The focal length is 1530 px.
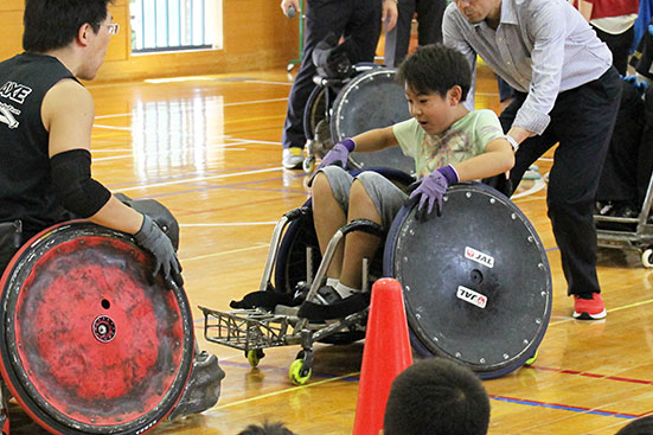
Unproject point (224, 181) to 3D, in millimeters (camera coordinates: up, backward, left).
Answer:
(200, -8592, 573)

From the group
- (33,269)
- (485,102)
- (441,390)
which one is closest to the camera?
(441,390)

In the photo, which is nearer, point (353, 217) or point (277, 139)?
point (353, 217)

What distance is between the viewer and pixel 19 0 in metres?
13.9

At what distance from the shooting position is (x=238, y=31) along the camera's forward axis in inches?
627

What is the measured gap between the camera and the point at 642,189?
21.2ft

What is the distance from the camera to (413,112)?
4.83 m

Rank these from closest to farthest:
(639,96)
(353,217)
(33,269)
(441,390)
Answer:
(441,390)
(33,269)
(353,217)
(639,96)

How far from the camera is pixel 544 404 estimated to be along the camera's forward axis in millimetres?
4439

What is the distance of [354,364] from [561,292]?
1293 mm

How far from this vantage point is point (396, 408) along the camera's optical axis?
262 cm

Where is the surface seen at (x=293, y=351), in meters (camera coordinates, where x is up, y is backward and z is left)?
(-0.45, -5.15, 0.11)

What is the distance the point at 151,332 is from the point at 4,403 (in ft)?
1.42

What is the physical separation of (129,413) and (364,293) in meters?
0.89

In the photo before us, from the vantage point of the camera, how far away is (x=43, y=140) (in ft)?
13.5

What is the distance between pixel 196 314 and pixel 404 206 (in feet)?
3.86

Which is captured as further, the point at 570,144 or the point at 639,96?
the point at 639,96

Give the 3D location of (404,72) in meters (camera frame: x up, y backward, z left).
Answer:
(0.45, -4.78, -0.25)

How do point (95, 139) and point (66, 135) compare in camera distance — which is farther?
point (95, 139)

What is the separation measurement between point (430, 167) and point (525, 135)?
1.48ft

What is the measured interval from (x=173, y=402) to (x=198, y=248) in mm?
2526

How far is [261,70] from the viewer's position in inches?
635

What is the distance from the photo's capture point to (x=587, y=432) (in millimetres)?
4146
